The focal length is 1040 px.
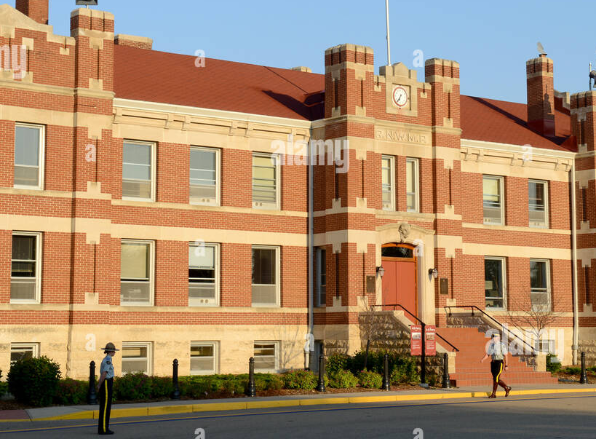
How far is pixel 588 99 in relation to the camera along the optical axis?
4575 cm

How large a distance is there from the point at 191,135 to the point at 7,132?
267 inches

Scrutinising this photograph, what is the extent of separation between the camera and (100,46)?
33.7m

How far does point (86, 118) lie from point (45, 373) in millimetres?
9392

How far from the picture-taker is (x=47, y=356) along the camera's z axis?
3153cm

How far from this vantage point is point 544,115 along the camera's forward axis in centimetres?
4818

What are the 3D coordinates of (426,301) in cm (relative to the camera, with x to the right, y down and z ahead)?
(481, 306, 3893)

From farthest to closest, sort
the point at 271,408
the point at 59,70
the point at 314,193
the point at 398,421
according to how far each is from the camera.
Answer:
the point at 314,193, the point at 59,70, the point at 271,408, the point at 398,421

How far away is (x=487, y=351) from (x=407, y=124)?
11986 millimetres

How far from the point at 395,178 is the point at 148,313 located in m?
10.6

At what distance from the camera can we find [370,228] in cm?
3766

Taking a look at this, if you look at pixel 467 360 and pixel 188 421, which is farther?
pixel 467 360

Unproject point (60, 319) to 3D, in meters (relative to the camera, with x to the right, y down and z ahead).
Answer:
(-7.37, 3.12, 32.60)

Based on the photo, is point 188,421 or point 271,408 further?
point 271,408

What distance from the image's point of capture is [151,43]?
44147 mm

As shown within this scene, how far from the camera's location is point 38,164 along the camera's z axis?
32809mm

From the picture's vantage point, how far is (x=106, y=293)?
33.6 meters

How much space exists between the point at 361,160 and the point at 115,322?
10.5m

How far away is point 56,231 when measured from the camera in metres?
32.8

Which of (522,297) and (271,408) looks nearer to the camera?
(271,408)

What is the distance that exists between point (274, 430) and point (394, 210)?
1939 cm

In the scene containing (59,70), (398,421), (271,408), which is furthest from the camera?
(59,70)

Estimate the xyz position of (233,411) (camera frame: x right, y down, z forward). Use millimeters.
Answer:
(-1622, 4866, 26605)
